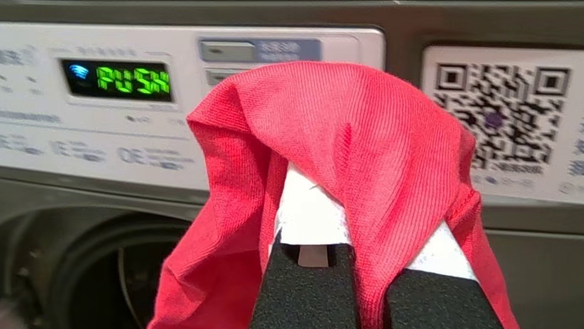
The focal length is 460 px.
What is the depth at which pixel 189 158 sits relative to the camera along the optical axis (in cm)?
27.9

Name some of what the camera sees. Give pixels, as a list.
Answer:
- QR label (506, 110)

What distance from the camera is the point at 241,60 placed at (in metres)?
0.234

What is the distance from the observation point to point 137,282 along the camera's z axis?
0.632 m

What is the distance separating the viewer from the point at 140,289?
0.648m
